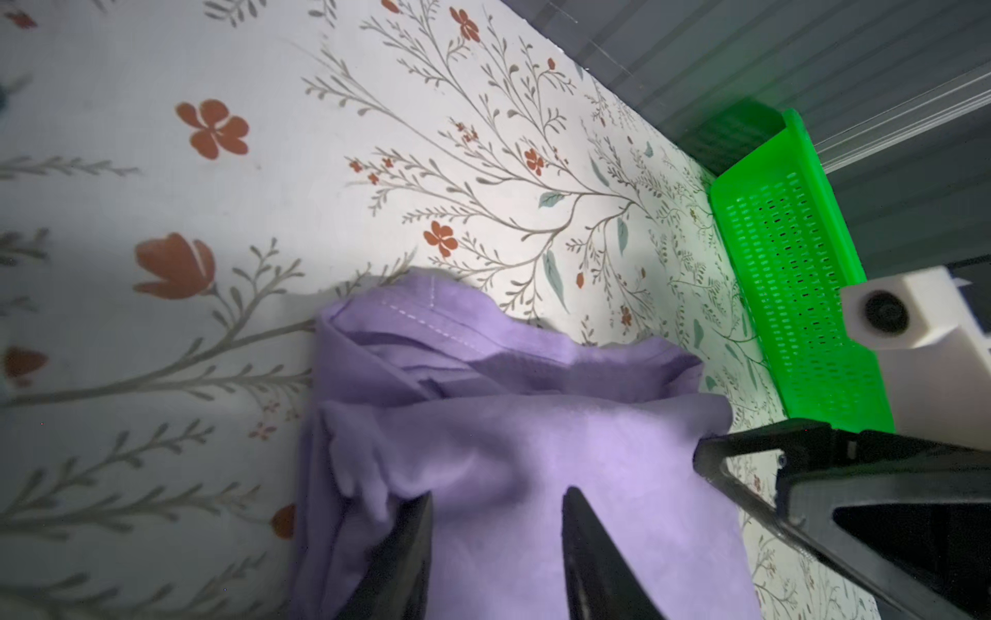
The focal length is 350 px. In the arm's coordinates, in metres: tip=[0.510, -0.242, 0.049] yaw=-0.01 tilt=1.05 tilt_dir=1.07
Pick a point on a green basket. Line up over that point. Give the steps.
Green basket: at (779, 220)
Going straight down, the gripper lands at: (479, 509)
Error right in the picture ≈ 0.365 m
Error up in the picture ≈ 0.238 m
Picture right, in the arm's axes = (cos(yaw), sin(yaw)) = (cos(-0.01), sin(-0.01)) = (1.000, -0.010)
Picture up, in the arm's axes = (-sin(yaw), cos(yaw)) = (0.010, 1.000)
Move = error right × picture right + error up × picture up = 0.365 × (1.000, -0.010) + 0.238 × (0.010, 1.000) = (0.367, 0.234) m
Goal = tip + move = (0.510, -0.242) + (0.367, 0.234) = (0.877, -0.008) m
Length of the move = √(0.367² + 0.234²) = 0.435 m
Lined up before moving (within 0.02 m)? 0.435 ≥ 0.02, so no
